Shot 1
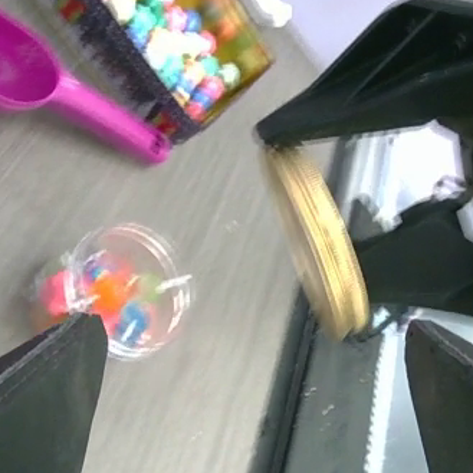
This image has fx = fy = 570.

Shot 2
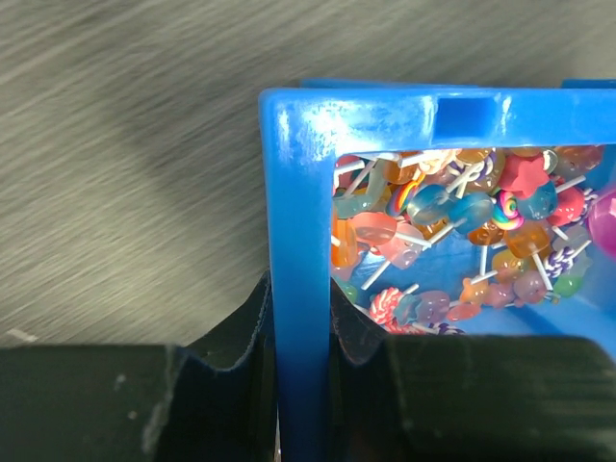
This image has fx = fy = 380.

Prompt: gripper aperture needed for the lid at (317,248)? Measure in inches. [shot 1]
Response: 0.8

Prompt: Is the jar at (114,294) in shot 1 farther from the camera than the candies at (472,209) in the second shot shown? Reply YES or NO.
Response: YES.

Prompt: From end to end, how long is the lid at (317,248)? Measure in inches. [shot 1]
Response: 2.8

